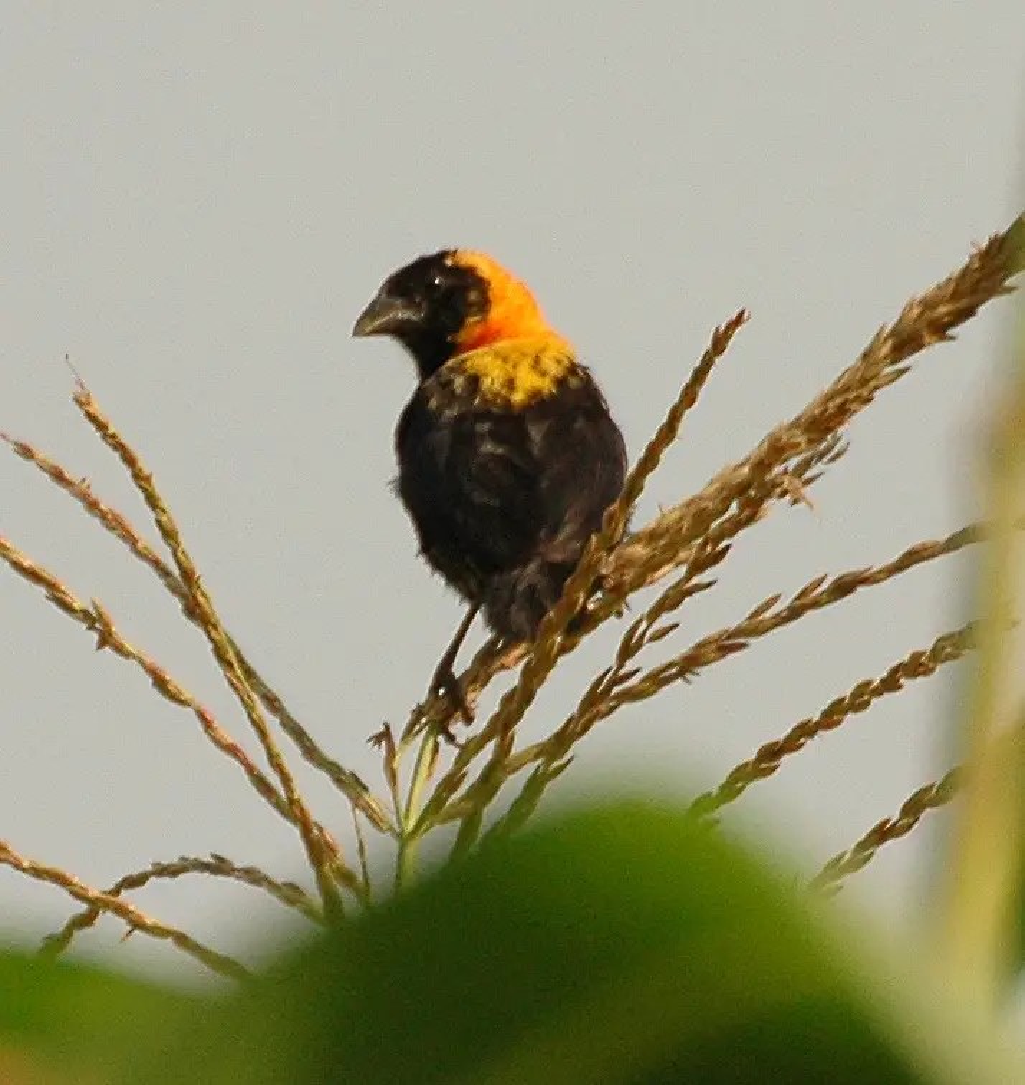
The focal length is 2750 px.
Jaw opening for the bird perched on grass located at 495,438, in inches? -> 2.2 in
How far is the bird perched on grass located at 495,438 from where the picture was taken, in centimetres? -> 73.0 cm
